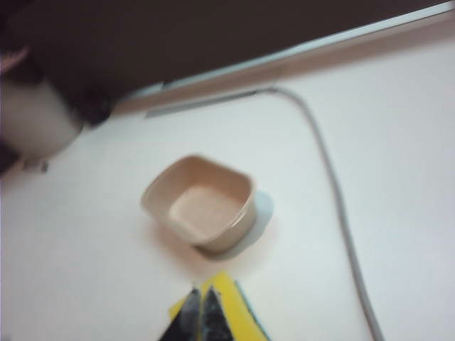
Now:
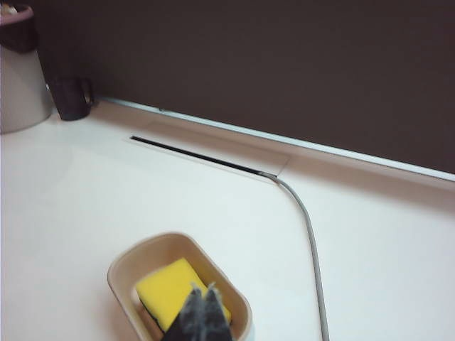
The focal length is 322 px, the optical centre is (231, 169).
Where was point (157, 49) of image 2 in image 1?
[134, 28]
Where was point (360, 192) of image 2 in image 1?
[351, 65]
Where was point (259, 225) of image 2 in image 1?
[263, 129]
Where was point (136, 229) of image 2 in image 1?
hidden
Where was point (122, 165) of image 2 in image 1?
[144, 137]
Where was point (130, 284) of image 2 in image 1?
[166, 209]
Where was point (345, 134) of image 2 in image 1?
[321, 20]
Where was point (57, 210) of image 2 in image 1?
[104, 187]
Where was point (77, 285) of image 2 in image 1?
[130, 227]
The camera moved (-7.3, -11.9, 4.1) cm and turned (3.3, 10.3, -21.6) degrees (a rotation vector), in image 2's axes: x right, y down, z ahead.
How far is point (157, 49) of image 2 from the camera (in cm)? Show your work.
In image 1: (134, 28)
Lens distortion: small
With the camera's turn undone = (134, 28) rotated by (-3.3, -10.3, 21.6) degrees = (131, 5)
Shift in y = 5 - 49 = -44 px
Pixels from centre = 5 - 169 = -164 px
Depth = (focal length · move down - pixels from centre · move ahead) / shift = (322 · (-11.9) - (-164) · 4.1) / (-44) = (-3831.8 - (-672.4)) / (-44) = -3159.4 / (-44) = 71.8 cm
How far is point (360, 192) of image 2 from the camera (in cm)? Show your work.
In image 1: (351, 65)
Lens distortion: small
With the camera's turn undone = (351, 65) rotated by (-3.3, -10.3, 21.6) degrees = (313, 127)
Shift in y = 127 - 192 = -65 px
Pixels from centre = 127 - 169 = -42 px
Depth = (focal length · move down - pixels from centre · move ahead) / shift = (322 · (-11.9) - (-42) · 4.1) / (-65) = (-3831.8 - (-172.2)) / (-65) = -3659.6 / (-65) = 56.3 cm
